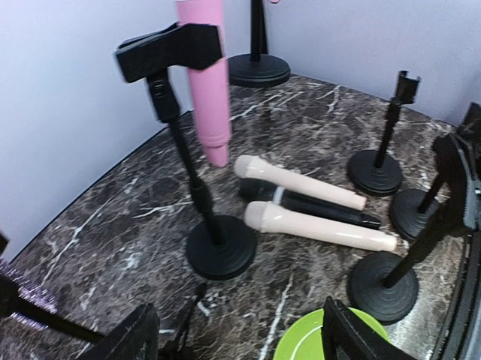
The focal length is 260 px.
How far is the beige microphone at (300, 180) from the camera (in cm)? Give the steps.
True size ≈ 23.2 cm
Edge pixels: (235, 163), (366, 199)
Apparent size = √((366 - 235)² + (199 - 163)²) = 136 px
Distance from the camera = focal length · true size / apparent size = 260 · 23.2 / 136 = 44.4 cm
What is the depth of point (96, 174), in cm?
57.1
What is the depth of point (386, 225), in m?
0.367
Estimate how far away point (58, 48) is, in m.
0.378
